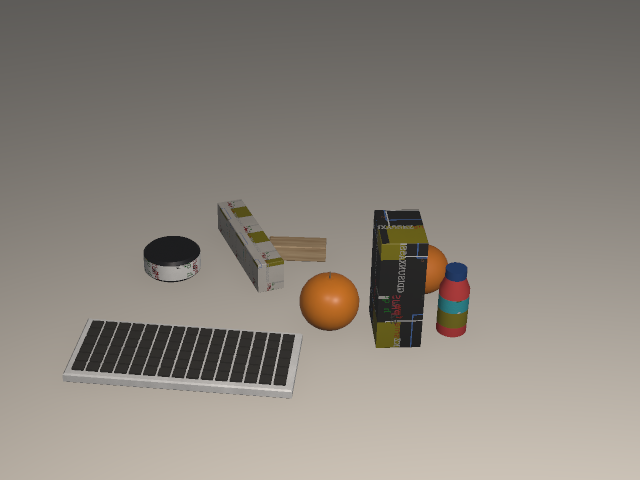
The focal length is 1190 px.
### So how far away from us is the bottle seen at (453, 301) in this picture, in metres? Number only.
1.64

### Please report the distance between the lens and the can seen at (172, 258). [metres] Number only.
1.77

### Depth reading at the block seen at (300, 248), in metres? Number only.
1.82

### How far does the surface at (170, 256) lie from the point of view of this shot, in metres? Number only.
1.77

